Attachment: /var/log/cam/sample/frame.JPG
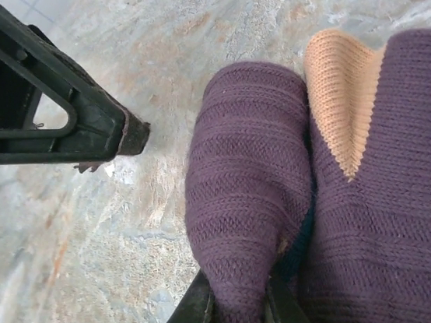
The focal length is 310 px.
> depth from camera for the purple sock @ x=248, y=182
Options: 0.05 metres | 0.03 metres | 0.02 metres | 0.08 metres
0.08 metres
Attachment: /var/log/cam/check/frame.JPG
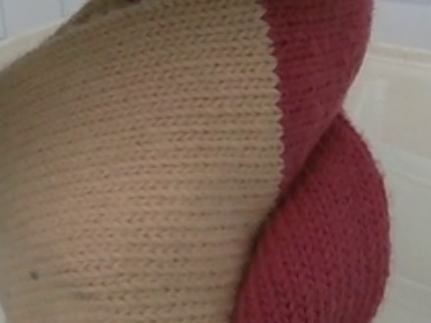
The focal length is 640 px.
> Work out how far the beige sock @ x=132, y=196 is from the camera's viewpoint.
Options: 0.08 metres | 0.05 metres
0.08 metres
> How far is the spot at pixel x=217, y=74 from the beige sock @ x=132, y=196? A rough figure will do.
0.02 metres.
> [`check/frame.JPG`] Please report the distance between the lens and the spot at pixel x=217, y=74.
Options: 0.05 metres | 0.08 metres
0.08 metres
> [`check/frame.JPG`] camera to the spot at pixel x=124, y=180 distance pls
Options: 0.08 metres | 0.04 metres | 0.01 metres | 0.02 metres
0.08 metres
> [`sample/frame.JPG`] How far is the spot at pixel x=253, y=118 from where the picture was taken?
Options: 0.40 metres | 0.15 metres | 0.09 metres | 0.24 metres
0.09 metres
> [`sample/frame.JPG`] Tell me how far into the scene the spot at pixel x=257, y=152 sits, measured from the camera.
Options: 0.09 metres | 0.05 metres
0.09 metres
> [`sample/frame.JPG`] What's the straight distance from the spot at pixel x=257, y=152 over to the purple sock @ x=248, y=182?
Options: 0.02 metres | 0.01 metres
0.01 metres
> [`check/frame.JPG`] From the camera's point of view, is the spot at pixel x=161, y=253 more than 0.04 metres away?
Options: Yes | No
Yes
